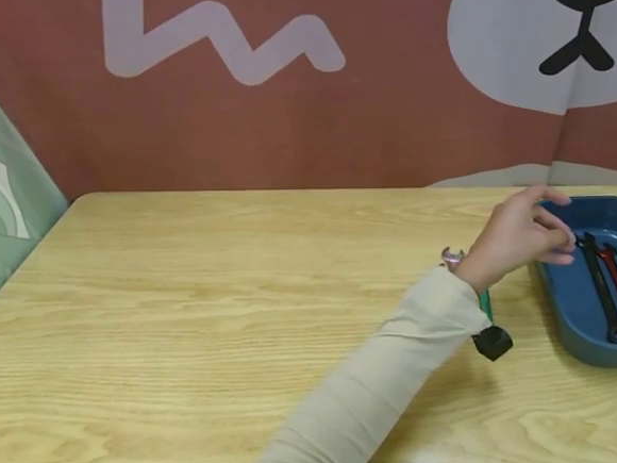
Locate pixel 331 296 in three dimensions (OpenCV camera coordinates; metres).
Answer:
(0.030, 0.088, 0.633)

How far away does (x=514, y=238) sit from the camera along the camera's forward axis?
0.439 m

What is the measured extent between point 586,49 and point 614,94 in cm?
9.2

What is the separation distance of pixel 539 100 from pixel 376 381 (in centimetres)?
45.0

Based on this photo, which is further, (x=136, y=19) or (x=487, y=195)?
(x=487, y=195)

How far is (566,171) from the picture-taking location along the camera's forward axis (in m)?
0.701

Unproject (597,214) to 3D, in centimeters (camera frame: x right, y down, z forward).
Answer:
(38.2, -2.2, 61.2)

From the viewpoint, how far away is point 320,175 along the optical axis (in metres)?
0.756

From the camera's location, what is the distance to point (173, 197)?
817 mm

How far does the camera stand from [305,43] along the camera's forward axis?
592 mm

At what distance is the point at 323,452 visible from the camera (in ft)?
1.304

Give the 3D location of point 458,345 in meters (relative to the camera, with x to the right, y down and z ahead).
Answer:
(0.127, 0.108, 0.423)

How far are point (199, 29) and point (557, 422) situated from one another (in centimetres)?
61.4

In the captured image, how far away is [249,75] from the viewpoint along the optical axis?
63.8cm

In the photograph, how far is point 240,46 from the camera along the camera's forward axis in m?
0.612

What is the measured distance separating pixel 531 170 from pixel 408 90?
0.246 metres

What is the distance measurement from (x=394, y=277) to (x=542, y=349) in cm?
20.1

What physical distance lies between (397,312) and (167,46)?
456 mm

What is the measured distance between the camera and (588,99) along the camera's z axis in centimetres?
59.9
